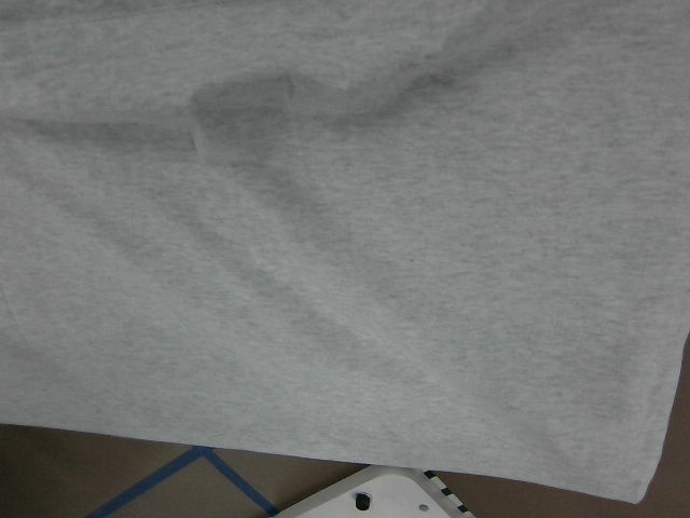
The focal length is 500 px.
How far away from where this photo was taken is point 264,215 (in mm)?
232

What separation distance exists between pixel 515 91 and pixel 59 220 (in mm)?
224

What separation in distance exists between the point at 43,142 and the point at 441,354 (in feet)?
0.714

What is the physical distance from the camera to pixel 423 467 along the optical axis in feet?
0.884

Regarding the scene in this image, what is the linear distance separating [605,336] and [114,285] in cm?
24.1

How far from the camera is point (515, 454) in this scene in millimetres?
254

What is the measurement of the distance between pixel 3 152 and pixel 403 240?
0.201 metres

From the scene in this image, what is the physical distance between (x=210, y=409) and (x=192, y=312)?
0.203ft

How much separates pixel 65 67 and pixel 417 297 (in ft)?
0.616

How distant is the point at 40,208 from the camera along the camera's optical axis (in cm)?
25.2

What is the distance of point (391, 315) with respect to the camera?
0.784ft

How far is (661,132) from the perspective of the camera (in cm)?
19.1

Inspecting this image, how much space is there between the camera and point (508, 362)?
0.234 m

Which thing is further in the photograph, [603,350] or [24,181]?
[24,181]

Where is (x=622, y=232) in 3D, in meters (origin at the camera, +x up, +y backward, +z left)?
(0.010, -0.207, -0.115)

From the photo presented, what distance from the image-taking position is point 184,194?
0.237m

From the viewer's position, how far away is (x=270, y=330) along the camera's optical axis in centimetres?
25.5

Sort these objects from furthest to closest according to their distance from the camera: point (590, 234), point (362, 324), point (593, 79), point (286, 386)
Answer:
point (286, 386) > point (362, 324) > point (590, 234) > point (593, 79)

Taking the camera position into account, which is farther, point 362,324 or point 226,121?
point 362,324

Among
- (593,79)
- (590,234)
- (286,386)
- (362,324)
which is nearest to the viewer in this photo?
(593,79)

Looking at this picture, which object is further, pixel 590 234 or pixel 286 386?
pixel 286 386

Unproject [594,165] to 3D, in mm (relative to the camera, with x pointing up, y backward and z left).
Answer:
(37, -200, -100)

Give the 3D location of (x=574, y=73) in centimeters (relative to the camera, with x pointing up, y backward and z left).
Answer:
(7.0, -19.0, -8.7)
